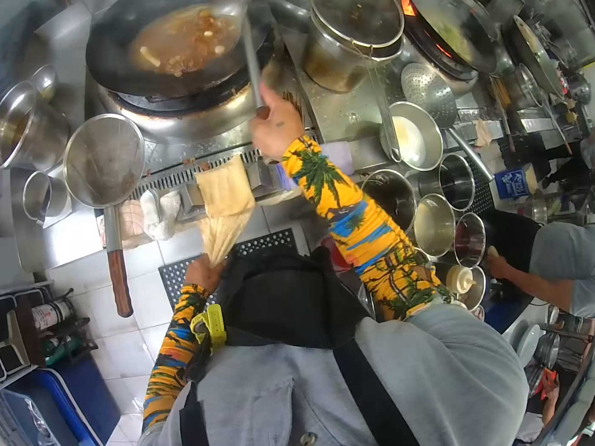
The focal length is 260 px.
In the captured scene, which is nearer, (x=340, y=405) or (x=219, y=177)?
(x=340, y=405)

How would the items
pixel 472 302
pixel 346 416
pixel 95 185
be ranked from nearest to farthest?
pixel 346 416 → pixel 95 185 → pixel 472 302

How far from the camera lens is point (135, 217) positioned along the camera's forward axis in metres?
0.509

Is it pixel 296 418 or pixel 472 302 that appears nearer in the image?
pixel 296 418

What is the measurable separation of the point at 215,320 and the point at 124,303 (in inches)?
10.55

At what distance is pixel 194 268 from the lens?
1.690 ft

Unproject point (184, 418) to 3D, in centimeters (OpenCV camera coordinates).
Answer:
(-10.0, 18.4, 17.3)

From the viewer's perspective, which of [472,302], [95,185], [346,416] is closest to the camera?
[346,416]

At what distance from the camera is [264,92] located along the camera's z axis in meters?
0.361

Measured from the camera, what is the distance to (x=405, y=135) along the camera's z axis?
0.650 metres

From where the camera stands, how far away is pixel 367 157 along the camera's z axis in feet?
2.263

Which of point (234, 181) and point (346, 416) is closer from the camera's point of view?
point (346, 416)

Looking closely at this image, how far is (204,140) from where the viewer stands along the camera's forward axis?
62.4 cm

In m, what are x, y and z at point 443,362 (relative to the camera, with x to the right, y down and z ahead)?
(0.123, 0.112, 0.163)

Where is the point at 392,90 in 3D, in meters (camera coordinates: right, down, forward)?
(0.308, -0.413, 0.697)

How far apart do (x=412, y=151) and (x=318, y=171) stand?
1.462 ft

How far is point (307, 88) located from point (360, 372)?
679 millimetres

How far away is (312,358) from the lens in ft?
0.703

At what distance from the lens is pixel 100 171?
526 mm

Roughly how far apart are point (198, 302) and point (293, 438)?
0.371 meters

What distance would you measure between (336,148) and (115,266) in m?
0.573

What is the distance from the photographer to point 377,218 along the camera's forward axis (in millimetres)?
342

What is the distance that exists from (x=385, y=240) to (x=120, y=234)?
20.92 inches
